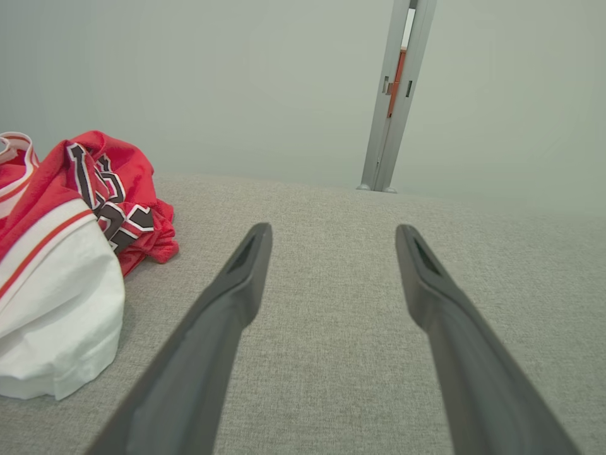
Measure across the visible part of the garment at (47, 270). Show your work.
Actual size ≈ 15.1 cm
Opposite edges: (47, 156), (47, 394)
Apparent size = 394 - 156 = 238 px
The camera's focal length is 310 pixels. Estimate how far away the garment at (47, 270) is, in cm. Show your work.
Distance = focal length * actual size / apparent size = 310 * 15.1 / 238 = 19.7 cm
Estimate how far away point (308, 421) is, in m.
0.183
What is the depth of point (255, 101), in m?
0.690
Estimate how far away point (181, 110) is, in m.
0.698
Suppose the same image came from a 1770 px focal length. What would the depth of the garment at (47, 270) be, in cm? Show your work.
Distance = focal length * actual size / apparent size = 1770 * 15.1 / 238 = 112.3 cm
